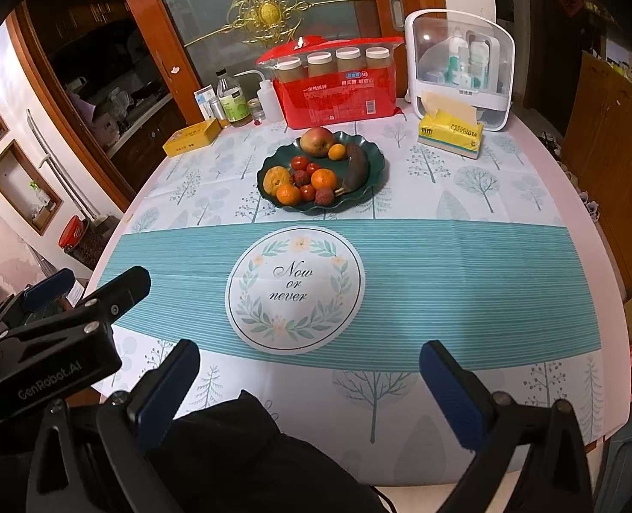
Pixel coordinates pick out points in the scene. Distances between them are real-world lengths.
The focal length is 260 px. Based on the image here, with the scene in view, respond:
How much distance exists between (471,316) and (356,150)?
34.9 cm

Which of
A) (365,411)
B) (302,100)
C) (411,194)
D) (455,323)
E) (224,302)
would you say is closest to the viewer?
(365,411)

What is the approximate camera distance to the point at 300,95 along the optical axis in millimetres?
528

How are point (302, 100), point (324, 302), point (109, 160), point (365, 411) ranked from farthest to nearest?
point (109, 160)
point (302, 100)
point (324, 302)
point (365, 411)

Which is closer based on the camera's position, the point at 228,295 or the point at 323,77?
the point at 228,295

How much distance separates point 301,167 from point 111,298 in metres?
0.437

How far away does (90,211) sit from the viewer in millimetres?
1186

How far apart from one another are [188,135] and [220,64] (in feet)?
0.874

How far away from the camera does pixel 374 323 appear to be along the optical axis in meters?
0.311

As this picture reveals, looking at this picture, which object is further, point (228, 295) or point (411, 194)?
point (411, 194)

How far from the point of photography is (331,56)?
1.502ft

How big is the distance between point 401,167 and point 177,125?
192.6cm

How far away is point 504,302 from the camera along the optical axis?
0.283 metres

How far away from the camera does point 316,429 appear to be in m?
0.250

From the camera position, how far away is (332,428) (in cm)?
24.8

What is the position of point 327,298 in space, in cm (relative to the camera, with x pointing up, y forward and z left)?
(-5.6, 34.3, -1.5)

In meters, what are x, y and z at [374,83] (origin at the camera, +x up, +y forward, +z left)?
(0.402, 0.501, -0.137)

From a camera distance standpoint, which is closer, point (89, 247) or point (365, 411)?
point (365, 411)

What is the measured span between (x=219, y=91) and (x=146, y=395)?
2.677ft

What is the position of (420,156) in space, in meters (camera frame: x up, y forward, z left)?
(0.205, 0.477, -0.213)

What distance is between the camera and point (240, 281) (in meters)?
0.387

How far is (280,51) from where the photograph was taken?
0.456m

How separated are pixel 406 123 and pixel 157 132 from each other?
1696 millimetres
